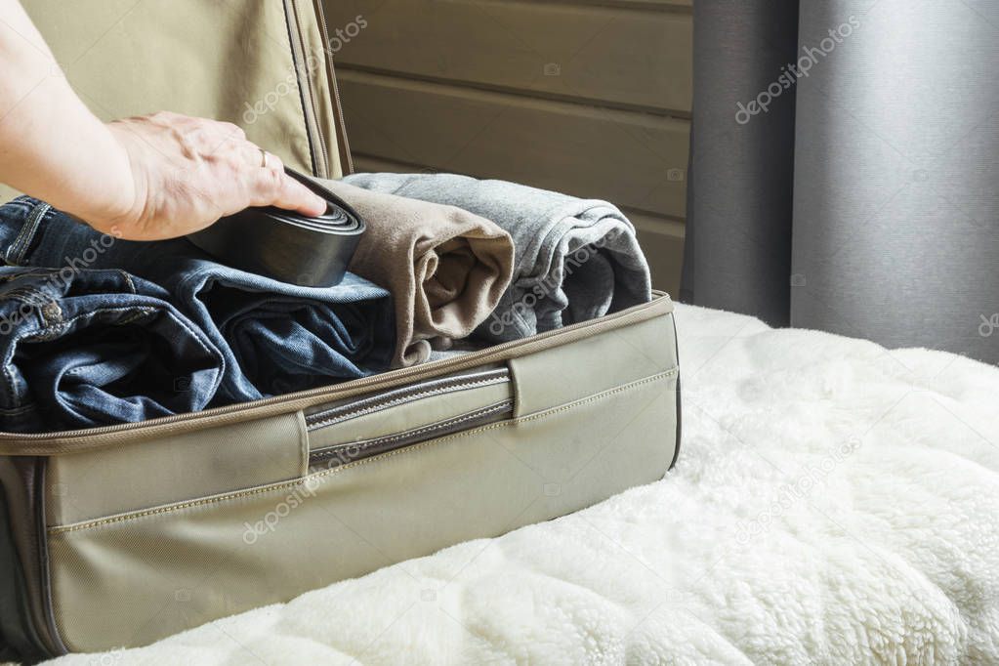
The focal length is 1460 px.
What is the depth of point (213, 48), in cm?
137.8
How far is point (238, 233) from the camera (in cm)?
104.8
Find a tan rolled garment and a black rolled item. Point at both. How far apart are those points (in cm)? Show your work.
Tan rolled garment: at (430, 266), depth ≈ 108.8 cm
Black rolled item: at (287, 240), depth ≈ 103.8 cm
Difference across the image ≈ 10.0 cm
Depth difference = 108.8 − 103.8 = 5.0 cm
Total distance = √(difference across the image² + depth difference²) = √(10.0² + 5.0²) = 11.2 cm
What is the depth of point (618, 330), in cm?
116.3
